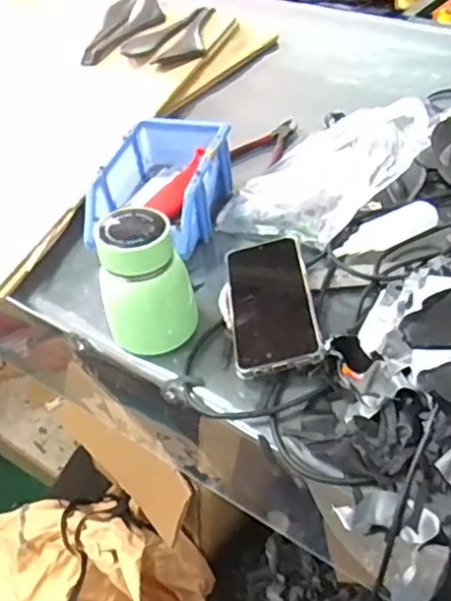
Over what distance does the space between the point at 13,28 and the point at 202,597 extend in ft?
3.452

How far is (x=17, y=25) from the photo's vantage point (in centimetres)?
116.5

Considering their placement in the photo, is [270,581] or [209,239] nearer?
[209,239]

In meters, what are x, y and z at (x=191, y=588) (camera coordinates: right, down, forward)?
(-0.057, 0.486, 1.025)

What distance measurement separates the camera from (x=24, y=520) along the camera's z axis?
105.8 centimetres

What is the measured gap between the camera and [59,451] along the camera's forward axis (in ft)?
4.363

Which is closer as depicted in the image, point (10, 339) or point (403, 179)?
point (403, 179)

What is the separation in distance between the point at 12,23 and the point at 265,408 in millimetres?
985

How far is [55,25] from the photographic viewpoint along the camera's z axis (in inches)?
44.26

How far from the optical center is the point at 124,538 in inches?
36.60

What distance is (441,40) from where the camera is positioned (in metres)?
0.979

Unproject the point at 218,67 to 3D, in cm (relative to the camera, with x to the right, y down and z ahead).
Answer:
(-1.1, -36.2, 99.6)

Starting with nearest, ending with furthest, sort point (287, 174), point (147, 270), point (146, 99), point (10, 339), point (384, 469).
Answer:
point (384, 469), point (147, 270), point (287, 174), point (146, 99), point (10, 339)

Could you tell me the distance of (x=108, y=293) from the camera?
56.4 centimetres

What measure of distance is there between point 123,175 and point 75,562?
677mm

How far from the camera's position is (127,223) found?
53.4 cm

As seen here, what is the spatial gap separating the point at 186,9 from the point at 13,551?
1021 millimetres

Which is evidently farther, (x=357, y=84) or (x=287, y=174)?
(x=357, y=84)

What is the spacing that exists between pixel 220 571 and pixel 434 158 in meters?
0.734

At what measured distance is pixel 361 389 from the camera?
0.527m

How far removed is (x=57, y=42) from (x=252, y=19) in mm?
333

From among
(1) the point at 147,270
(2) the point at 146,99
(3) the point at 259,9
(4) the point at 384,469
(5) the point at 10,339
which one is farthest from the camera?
(5) the point at 10,339

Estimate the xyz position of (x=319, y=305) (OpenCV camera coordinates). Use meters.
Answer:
(0.092, 0.005, 0.608)
